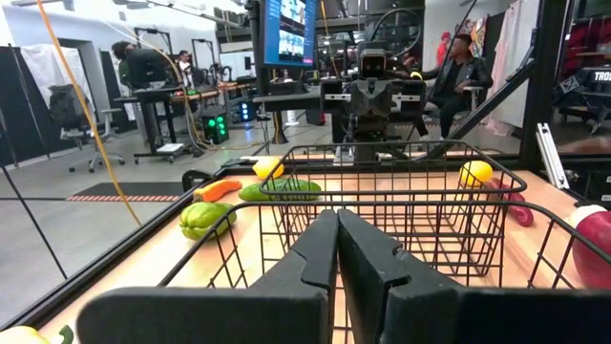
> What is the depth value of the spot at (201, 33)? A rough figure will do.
Approximately 571 cm.
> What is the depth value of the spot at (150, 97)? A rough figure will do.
Approximately 458 cm.
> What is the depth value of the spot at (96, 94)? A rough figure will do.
Approximately 501 cm.
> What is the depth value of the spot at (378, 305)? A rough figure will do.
Approximately 7 cm.
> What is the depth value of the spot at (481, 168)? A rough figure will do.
Approximately 64 cm.
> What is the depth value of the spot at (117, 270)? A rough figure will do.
Approximately 43 cm.
